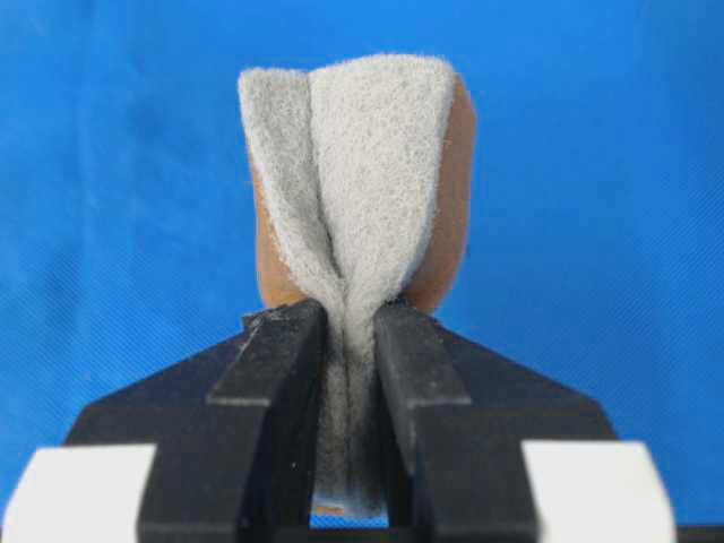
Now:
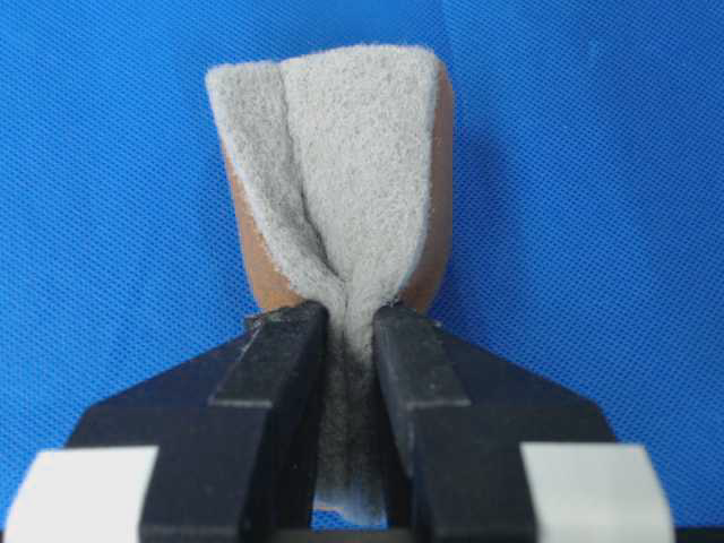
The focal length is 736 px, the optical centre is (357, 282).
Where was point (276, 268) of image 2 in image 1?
moved
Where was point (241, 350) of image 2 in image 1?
on the gripper
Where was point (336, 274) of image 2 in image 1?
moved
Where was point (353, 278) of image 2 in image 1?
moved
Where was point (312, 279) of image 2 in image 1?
moved
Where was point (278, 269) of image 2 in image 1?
moved
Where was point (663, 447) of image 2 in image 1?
out of view
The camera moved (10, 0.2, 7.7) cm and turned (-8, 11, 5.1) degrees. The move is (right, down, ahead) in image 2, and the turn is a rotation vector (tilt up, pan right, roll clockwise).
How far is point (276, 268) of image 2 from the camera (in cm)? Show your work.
Match in image 1: it moved, so can't triangulate
Depth by eye: about 15.3 cm
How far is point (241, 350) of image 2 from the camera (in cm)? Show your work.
Match in image 1: it moves with the camera, so can't triangulate
Depth by eye: about 10.6 cm
